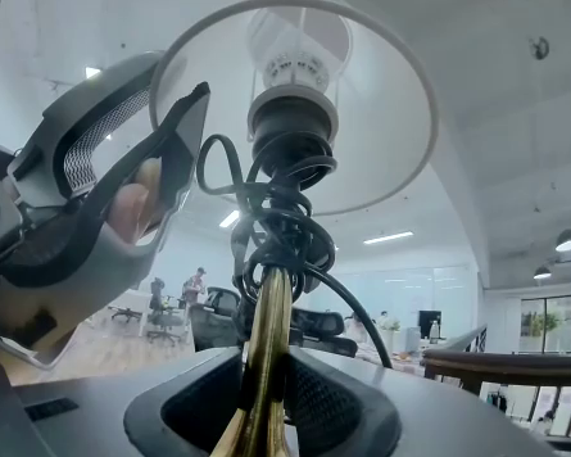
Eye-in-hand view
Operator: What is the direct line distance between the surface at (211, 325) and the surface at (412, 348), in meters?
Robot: around 1.77 m
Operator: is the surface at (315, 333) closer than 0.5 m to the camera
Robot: no
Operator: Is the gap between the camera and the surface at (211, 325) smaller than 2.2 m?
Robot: yes
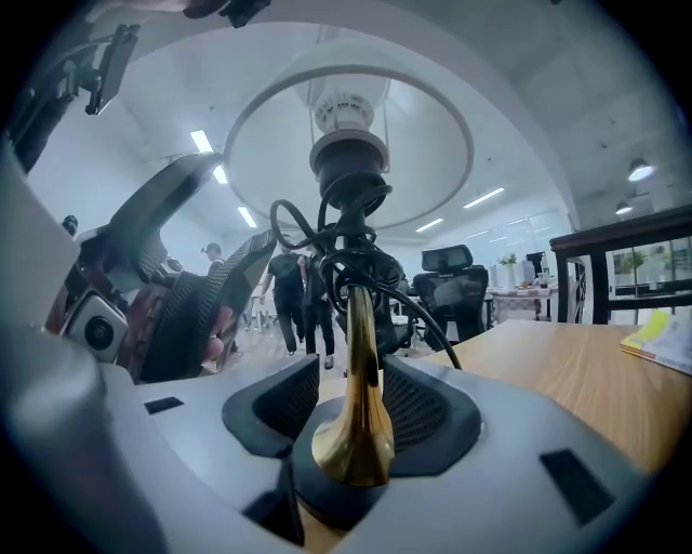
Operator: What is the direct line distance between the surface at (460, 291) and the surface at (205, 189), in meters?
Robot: around 5.10 m
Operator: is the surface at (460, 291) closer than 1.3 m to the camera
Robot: yes
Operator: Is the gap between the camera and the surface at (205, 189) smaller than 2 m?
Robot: no
